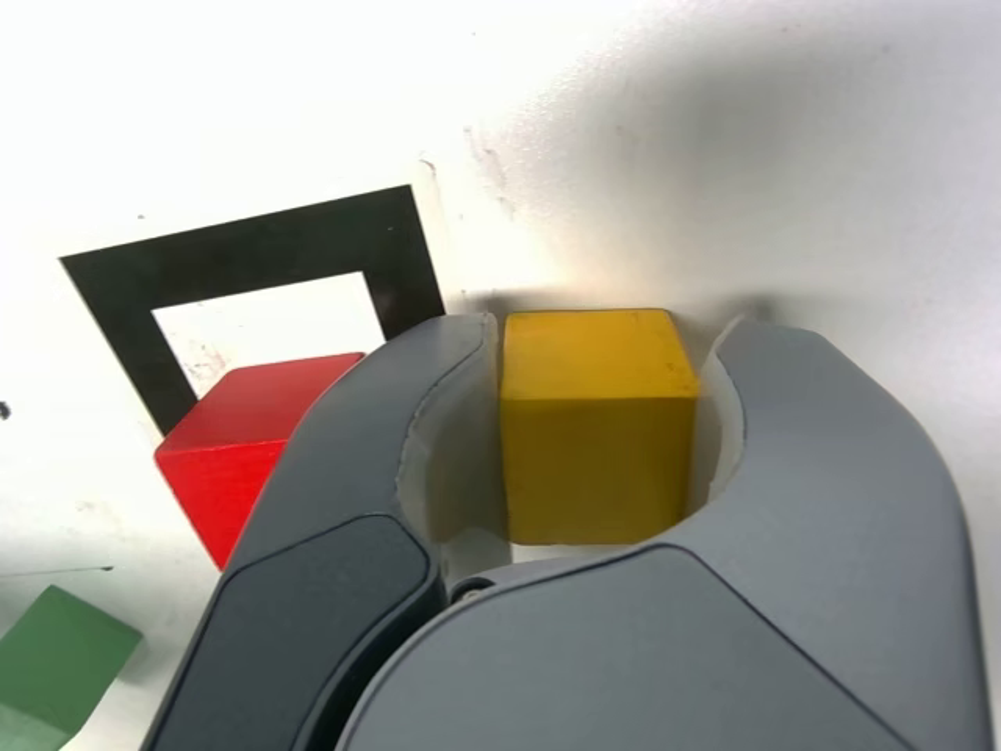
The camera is 143 millimeters above the tabletop.
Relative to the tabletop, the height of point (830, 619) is 104 millimeters.
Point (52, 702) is 33 millimeters above the tabletop.
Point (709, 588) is 101 millimeters above the tabletop.
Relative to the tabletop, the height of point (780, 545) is 96 millimeters.
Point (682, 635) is 106 millimeters above the tabletop.
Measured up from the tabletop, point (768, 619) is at 104 millimeters.
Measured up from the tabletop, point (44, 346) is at 0 millimeters.
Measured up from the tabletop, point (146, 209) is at 0 millimeters.
